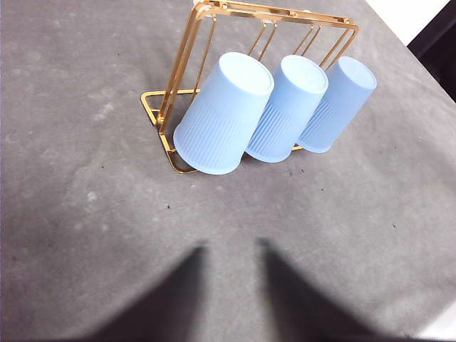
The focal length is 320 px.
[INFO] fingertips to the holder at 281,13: 286 millimetres
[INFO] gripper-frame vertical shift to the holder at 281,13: up: 106 millimetres
